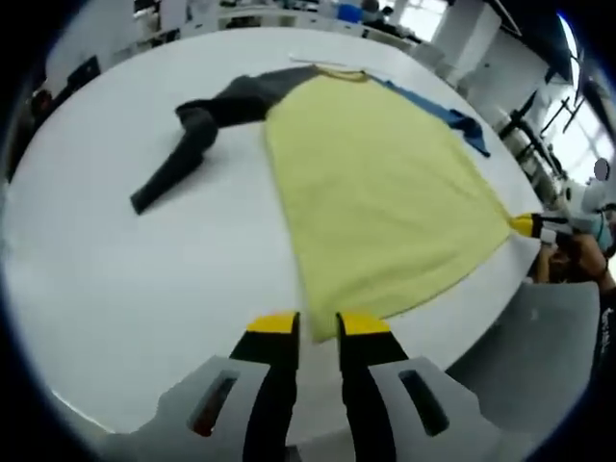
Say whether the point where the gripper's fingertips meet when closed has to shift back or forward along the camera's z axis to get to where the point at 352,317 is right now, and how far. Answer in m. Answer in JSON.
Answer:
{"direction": "back", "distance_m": 0.024}

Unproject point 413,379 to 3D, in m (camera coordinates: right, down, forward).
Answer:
(0.034, 0.053, 0.050)

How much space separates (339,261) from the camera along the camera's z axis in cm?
15.5

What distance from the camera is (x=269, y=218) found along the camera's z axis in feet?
0.536

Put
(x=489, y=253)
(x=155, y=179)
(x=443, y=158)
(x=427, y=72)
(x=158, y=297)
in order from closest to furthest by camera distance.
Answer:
(x=158, y=297) < (x=155, y=179) < (x=489, y=253) < (x=443, y=158) < (x=427, y=72)

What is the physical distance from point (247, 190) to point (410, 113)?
12.59 inches

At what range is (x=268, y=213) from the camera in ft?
0.543

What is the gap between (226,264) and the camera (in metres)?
0.140

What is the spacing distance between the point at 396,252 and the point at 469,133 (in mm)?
423

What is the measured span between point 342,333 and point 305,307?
55mm

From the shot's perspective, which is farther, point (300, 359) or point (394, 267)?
point (394, 267)

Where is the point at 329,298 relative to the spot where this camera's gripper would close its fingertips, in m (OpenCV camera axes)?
(0.013, 0.001, 0.016)

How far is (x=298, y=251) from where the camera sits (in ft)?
0.505

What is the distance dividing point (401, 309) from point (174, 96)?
424 millimetres

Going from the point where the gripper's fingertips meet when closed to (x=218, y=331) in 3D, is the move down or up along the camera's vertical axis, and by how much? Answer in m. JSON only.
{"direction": "down", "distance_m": 0.022}

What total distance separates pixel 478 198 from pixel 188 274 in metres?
0.372

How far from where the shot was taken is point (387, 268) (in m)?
0.159

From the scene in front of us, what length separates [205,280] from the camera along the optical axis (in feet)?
0.429

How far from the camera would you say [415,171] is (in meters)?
0.224

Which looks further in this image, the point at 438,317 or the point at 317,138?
the point at 317,138

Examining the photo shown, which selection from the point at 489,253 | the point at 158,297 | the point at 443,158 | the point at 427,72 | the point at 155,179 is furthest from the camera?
the point at 427,72

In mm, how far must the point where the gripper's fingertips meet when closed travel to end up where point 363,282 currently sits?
47

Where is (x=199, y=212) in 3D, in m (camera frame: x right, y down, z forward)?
(-0.098, -0.013, 0.154)

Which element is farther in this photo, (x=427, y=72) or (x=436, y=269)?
(x=427, y=72)

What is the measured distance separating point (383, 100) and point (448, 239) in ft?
0.871

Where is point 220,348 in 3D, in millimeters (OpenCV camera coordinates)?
(-65, 84, 112)

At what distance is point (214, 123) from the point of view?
156 millimetres
